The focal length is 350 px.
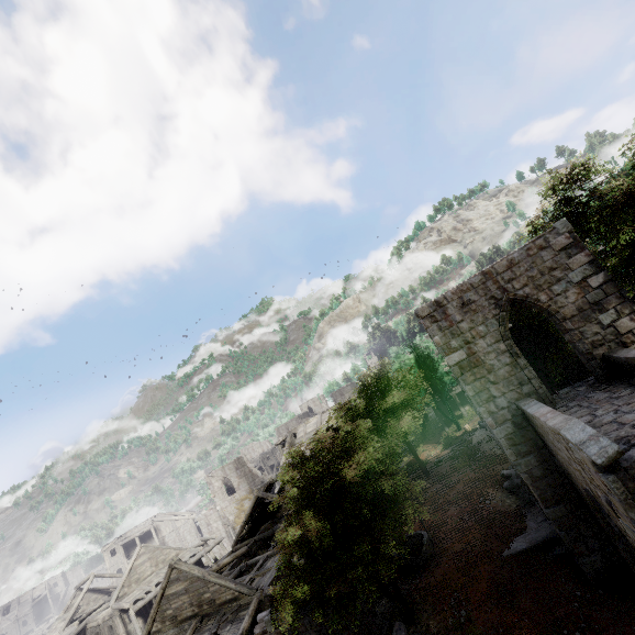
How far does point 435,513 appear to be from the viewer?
19.6m

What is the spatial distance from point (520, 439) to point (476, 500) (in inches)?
322

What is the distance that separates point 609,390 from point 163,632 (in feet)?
83.4

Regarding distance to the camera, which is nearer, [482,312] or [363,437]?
[482,312]

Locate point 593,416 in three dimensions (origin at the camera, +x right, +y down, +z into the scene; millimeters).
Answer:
(7481, 2701, 9490)

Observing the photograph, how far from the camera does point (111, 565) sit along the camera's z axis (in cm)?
5137

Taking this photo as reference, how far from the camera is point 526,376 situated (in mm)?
12220

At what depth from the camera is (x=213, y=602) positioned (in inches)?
749

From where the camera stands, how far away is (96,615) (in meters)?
32.5

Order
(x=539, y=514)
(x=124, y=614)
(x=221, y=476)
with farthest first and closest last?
(x=221, y=476)
(x=124, y=614)
(x=539, y=514)

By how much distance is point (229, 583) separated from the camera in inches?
737

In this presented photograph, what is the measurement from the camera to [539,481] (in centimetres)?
1188

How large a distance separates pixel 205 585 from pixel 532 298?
847 inches

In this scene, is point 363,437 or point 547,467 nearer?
point 547,467

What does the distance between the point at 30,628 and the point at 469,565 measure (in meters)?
91.4

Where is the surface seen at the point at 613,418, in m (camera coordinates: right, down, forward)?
(7.43, 2.53, 8.79)

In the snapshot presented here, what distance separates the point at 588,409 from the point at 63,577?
336ft

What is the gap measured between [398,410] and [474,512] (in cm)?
862

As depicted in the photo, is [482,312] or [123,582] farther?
[123,582]

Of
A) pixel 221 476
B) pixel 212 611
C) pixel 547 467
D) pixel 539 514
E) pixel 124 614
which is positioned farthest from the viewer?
pixel 221 476

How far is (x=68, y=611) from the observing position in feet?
124

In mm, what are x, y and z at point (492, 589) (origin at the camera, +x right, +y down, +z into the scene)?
(6358, 9875, 12791)

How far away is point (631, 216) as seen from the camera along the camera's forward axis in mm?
11143
